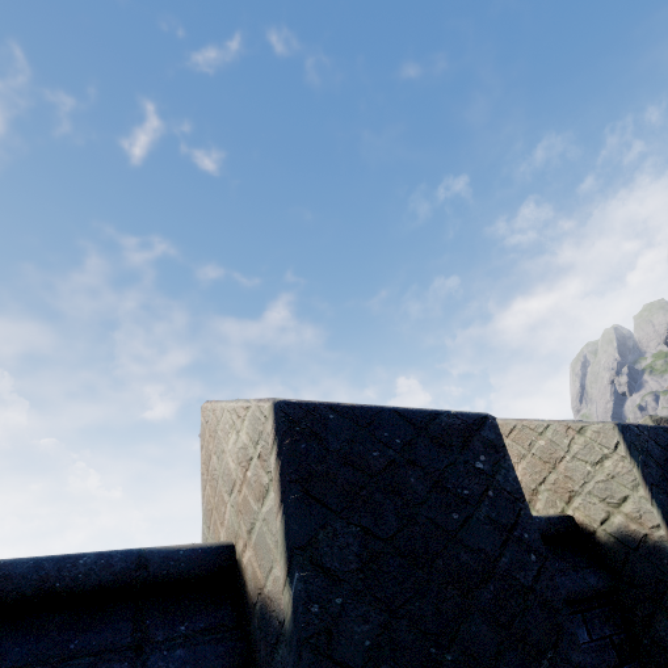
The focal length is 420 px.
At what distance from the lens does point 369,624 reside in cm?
141

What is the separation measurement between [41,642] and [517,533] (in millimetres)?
2008

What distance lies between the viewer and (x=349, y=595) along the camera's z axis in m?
1.44

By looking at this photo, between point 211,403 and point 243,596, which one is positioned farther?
point 211,403

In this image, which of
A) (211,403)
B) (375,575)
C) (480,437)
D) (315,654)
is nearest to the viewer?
(315,654)

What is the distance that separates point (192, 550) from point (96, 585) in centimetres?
39

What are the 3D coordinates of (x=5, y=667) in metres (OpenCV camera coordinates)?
(-1.09, 1.12, 1.23)

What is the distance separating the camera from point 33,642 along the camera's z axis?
133 cm

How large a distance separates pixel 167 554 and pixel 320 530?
72cm

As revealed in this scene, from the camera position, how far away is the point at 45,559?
4.88ft

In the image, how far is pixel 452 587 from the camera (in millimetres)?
1653

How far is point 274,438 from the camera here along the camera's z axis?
1654 millimetres

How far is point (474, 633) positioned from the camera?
159 centimetres

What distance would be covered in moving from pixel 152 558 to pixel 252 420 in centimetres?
71

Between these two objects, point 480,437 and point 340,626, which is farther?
point 480,437

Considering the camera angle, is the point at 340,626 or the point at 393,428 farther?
the point at 393,428

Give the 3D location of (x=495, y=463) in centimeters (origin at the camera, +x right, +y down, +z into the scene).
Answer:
(81, 68, 216)

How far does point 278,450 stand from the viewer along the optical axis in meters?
1.63

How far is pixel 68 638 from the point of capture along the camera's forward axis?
138 centimetres

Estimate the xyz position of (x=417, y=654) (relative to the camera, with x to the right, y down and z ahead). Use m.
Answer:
(0.30, 1.15, 1.44)

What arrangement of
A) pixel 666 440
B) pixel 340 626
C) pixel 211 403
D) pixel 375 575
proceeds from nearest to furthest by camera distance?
pixel 340 626, pixel 375 575, pixel 211 403, pixel 666 440

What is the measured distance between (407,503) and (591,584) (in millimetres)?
1752

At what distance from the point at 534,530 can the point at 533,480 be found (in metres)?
1.46
